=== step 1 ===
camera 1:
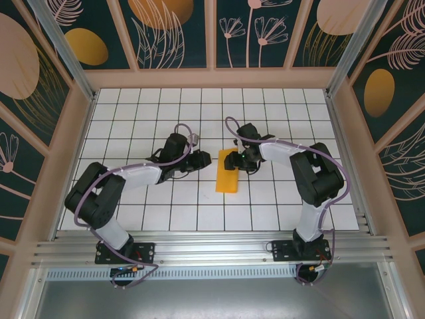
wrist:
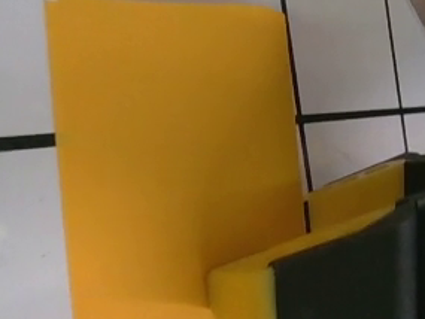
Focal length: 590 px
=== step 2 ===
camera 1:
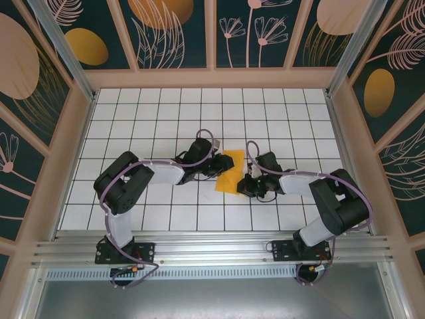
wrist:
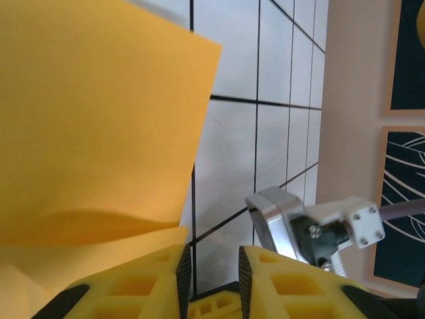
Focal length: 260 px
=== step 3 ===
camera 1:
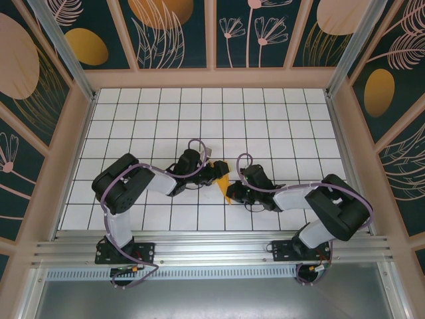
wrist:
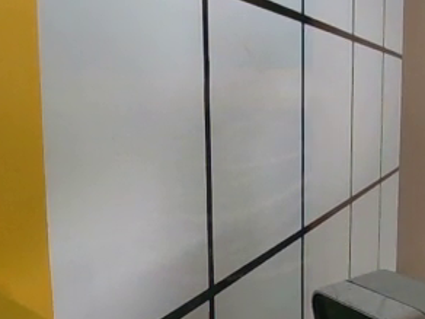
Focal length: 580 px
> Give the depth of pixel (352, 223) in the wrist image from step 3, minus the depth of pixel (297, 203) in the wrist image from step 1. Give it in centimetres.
14 centimeters.
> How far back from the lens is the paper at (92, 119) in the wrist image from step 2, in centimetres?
Approximately 11 centimeters.
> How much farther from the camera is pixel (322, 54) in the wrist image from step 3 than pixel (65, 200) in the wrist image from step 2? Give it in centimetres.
20 centimeters.
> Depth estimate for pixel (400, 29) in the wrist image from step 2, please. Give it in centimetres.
Approximately 46 centimeters.
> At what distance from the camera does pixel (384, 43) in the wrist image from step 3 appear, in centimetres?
Approximately 46 centimeters.
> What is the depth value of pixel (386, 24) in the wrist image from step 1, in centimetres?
Approximately 33 centimeters.
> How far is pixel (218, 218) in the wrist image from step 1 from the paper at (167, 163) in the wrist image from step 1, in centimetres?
Approximately 3 centimeters.
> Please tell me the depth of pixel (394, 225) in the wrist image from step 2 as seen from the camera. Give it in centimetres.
Approximately 51 centimeters.
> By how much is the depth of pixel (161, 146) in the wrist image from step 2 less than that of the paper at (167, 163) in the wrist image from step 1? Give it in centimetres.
5 centimeters.
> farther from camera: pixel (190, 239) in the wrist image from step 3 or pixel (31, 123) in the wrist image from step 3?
Pixel (190, 239) in the wrist image from step 3.
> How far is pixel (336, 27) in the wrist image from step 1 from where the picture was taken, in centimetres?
Approximately 29 centimeters.
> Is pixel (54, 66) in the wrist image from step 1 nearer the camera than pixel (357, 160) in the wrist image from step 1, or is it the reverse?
Pixel (54, 66) in the wrist image from step 1.
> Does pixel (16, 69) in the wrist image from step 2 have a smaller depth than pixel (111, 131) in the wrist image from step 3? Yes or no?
Yes.
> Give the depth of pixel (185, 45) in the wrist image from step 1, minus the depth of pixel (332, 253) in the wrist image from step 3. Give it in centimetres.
-13 centimeters.
